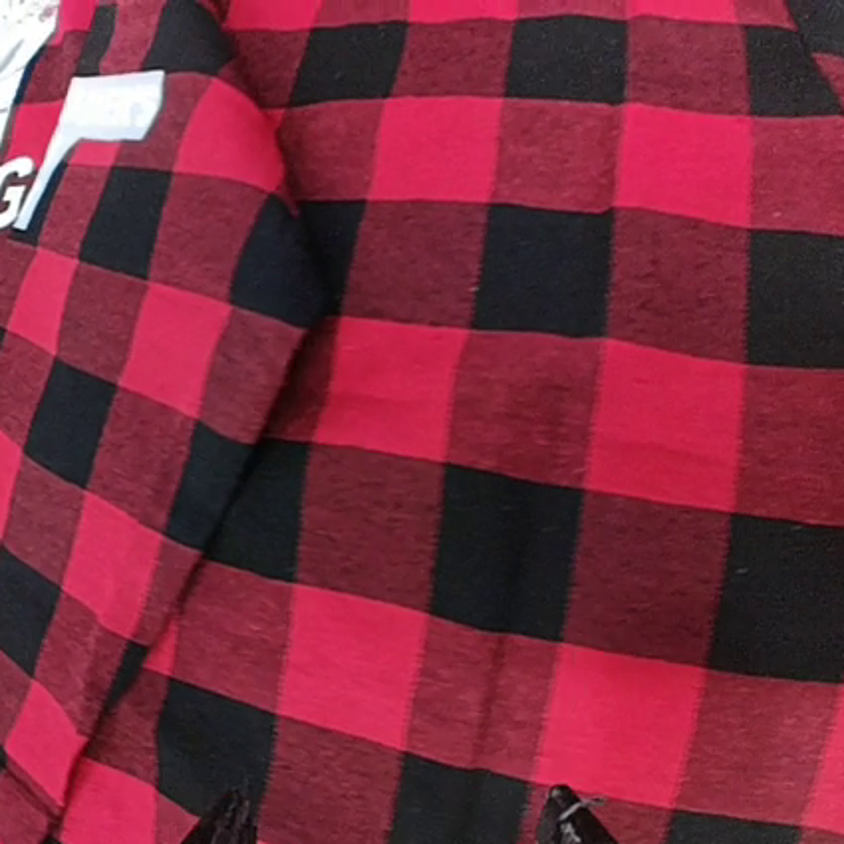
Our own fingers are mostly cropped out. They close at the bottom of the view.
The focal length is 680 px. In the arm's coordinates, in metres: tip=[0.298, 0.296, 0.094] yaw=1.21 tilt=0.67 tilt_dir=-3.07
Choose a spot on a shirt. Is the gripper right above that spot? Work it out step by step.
Shirt: pixel (449, 427)
Going straight down, the gripper lands at: (489, 714)
Offset right in the image ≈ -0.009 m
Offset up in the image ≈ 0.077 m
Image right, in the arm's axes = (cos(yaw), sin(yaw)) = (cos(1.21), sin(1.21)) = (0.353, 0.936)
Image up, in the arm's axes = (-sin(yaw), cos(yaw)) = (-0.936, 0.353)
Move = offset right × image right + offset up × image up = -0.009 × (0.353, 0.936) + 0.077 × (-0.936, 0.353) = (-0.075, 0.019) m
New position = tip + move = (0.298, 0.296) + (-0.075, 0.019) = (0.223, 0.315) m
Distance to move = √((-0.075)² + 0.019²) = 0.077 m
Lined up (within 0.02 m)? 0.077 ≥ 0.02, so no
